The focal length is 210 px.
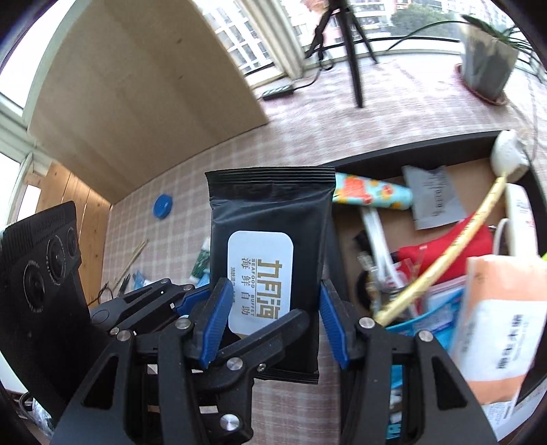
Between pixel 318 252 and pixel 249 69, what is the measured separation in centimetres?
43.9

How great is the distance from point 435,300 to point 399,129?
226 mm

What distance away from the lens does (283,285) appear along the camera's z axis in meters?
0.117

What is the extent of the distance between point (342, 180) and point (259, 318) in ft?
0.499

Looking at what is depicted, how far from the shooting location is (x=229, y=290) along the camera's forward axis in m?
0.111

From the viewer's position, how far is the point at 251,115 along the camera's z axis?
1.019 feet

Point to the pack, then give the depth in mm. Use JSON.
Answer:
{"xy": [270, 223], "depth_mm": 121}

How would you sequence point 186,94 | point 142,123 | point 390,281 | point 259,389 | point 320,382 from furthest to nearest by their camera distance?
point 142,123 > point 186,94 > point 259,389 > point 320,382 > point 390,281

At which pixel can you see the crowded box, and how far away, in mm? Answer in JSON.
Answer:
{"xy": [403, 159], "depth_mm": 188}

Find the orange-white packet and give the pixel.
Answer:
(503,325)

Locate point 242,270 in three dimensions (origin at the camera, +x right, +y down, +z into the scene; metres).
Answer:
(-0.019, 0.025, 0.125)

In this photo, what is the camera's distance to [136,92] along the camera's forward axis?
0.789 ft

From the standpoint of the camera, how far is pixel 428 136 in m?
0.211

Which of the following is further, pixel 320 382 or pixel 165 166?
pixel 165 166

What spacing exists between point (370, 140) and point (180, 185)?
340mm

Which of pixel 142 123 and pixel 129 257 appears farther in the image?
pixel 129 257

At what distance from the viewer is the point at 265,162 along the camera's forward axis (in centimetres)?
30.3

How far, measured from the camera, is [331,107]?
28.5cm

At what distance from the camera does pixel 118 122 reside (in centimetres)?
28.1

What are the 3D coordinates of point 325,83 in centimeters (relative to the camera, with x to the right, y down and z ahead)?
(9.3, -26.3, 30.6)
